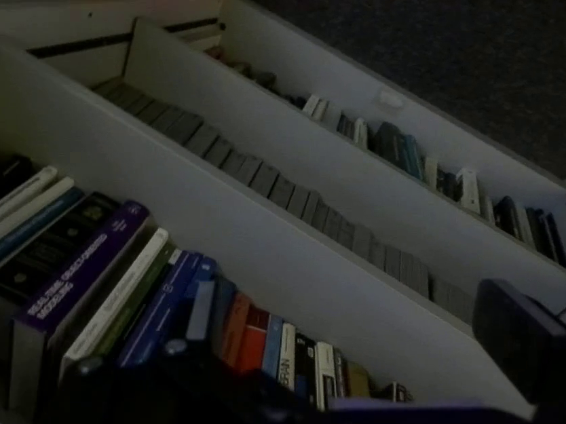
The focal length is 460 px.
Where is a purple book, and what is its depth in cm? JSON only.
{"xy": [43, 317], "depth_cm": 46.8}
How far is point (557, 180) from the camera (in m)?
1.050
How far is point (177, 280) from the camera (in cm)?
59.6
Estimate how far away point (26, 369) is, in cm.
48.7
